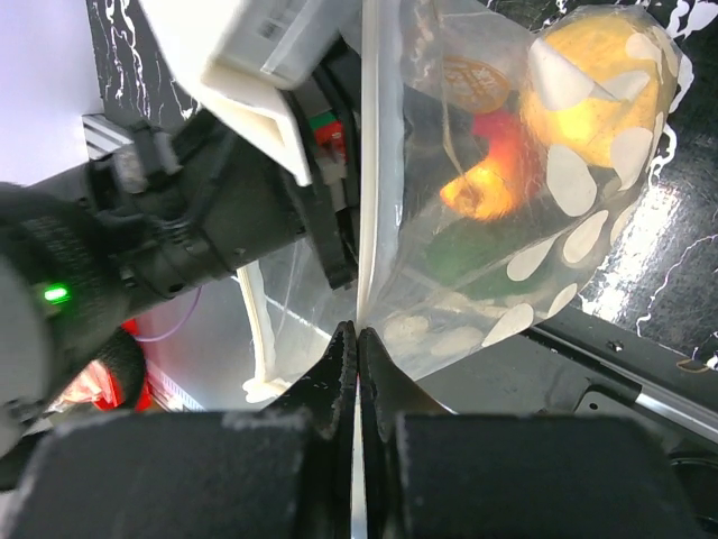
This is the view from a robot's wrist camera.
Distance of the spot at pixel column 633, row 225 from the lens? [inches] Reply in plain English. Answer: In camera coordinates, the spot at pixel column 633, row 225 has a depth of 11.8 inches.
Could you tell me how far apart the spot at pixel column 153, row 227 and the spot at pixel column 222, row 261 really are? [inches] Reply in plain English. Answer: Straight-line distance, the spot at pixel column 153, row 227 to the spot at pixel column 222, row 261: 1.0 inches.
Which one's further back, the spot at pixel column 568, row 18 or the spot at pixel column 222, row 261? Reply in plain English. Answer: Of the spot at pixel column 568, row 18 and the spot at pixel column 222, row 261, the one farther from the camera is the spot at pixel column 568, row 18.
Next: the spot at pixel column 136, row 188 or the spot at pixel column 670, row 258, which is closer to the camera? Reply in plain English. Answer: Of the spot at pixel column 136, row 188 and the spot at pixel column 670, row 258, the one in front from the camera's view is the spot at pixel column 136, row 188.
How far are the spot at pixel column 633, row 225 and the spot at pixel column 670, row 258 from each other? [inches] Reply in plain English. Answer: Going straight from the spot at pixel column 633, row 225 to the spot at pixel column 670, row 258 covers 1.3 inches.
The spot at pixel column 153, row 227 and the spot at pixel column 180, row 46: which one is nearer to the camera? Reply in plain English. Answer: Of the spot at pixel column 153, row 227 and the spot at pixel column 180, row 46, the shallower in depth is the spot at pixel column 180, row 46.
